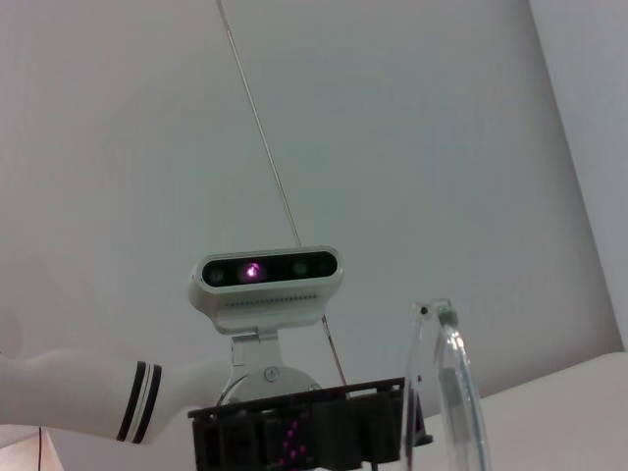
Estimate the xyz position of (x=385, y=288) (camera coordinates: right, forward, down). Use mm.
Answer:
(85, 783, 69)

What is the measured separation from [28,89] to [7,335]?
0.950 feet

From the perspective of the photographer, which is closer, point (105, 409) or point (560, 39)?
point (105, 409)

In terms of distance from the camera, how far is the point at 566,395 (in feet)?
2.40

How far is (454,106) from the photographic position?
76.9 centimetres

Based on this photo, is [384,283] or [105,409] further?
[384,283]

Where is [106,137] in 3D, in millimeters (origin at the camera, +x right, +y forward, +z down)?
(-255, 712, -118)

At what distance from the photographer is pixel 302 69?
28.99 inches

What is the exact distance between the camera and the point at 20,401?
422 mm

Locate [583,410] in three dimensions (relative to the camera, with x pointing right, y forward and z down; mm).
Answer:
(299, 682, 198)

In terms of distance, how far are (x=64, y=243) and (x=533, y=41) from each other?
639 mm

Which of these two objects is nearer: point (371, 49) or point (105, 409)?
point (105, 409)

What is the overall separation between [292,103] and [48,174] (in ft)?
0.99

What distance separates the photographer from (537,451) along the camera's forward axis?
0.62 meters

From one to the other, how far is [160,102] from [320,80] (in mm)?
196

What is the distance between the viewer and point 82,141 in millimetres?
709

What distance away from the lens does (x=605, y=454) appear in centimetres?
58.0

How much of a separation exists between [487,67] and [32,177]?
57.4cm

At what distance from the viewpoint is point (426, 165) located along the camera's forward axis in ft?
2.54

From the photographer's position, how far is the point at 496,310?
81.0 cm

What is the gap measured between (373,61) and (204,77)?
0.21 meters
